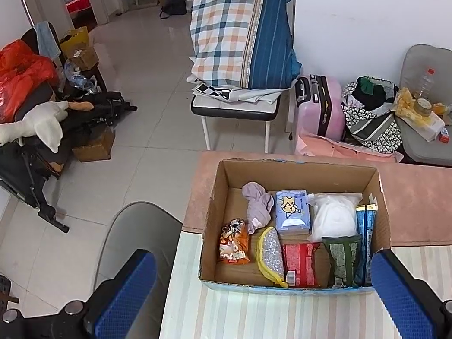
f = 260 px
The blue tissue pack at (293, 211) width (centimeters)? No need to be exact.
7 cm wide.
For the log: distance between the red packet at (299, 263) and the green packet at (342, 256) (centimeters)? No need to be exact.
Straight line: 9 cm.
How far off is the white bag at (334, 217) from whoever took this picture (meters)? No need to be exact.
Somewhere near 0.52 m.
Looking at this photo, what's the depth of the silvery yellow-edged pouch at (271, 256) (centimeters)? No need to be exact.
The silvery yellow-edged pouch at (271, 256) sits about 49 cm away.
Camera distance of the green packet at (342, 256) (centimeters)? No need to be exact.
I'd estimate 47 cm.
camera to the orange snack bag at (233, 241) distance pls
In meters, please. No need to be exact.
Somewhere near 0.50 m.
